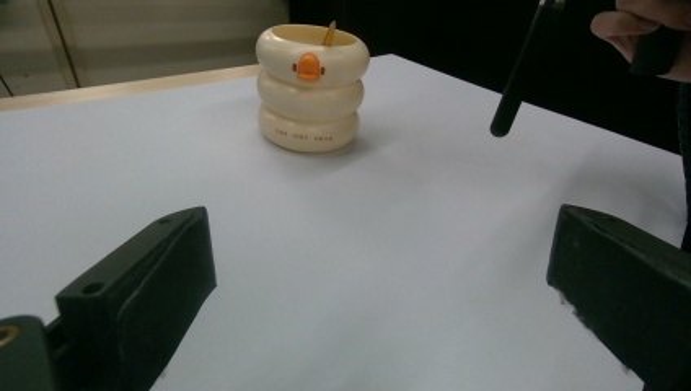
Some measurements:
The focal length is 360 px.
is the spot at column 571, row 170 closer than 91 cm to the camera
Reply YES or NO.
YES.
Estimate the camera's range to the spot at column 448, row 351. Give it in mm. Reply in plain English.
The camera sees the spot at column 448, row 351 at a depth of 191 mm.
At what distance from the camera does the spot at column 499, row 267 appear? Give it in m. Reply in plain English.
Measured from the camera, the spot at column 499, row 267 is 0.247 m away.
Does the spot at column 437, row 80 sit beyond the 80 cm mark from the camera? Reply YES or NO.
NO.
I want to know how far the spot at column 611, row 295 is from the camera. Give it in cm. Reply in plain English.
The spot at column 611, row 295 is at a depth of 7.2 cm.
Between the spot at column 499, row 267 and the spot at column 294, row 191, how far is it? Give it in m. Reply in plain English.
In the real scene, the spot at column 294, row 191 and the spot at column 499, row 267 are separated by 0.166 m, point to point.
